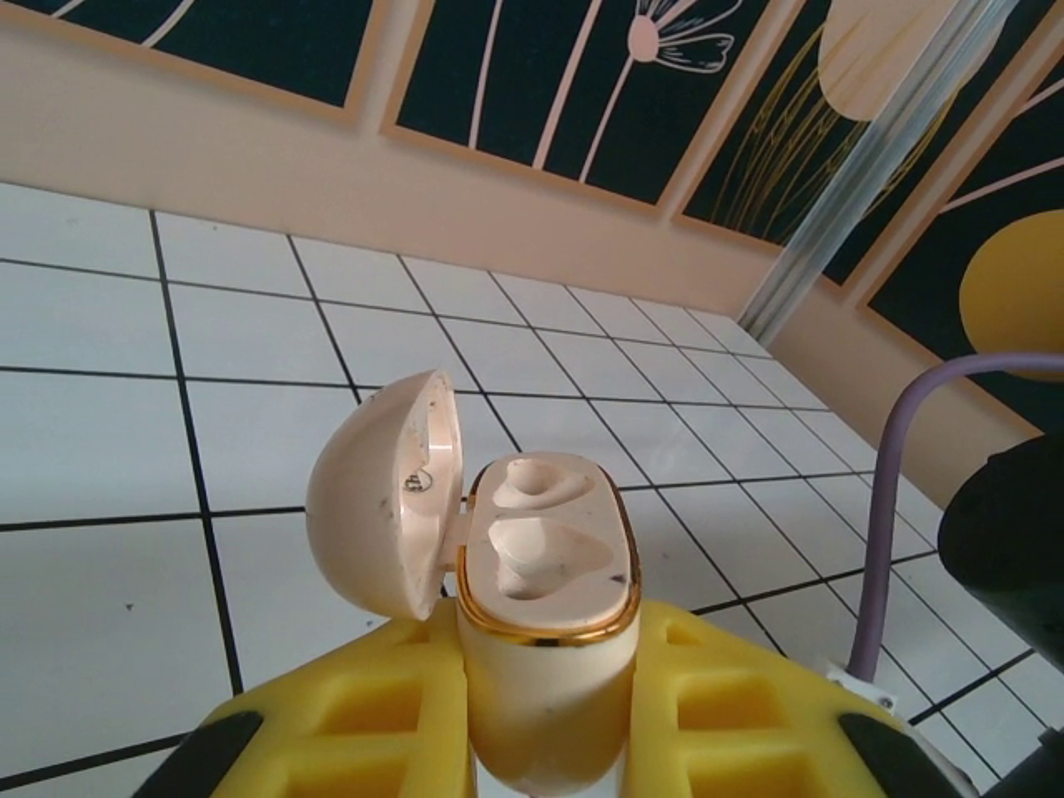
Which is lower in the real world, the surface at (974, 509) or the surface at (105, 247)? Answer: The surface at (105, 247).
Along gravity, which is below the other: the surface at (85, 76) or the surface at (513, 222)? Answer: The surface at (513, 222).
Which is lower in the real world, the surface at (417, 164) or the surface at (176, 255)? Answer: The surface at (176, 255).
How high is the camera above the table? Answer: 250mm.
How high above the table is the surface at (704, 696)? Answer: 198mm.
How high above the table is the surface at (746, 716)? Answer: 199mm.
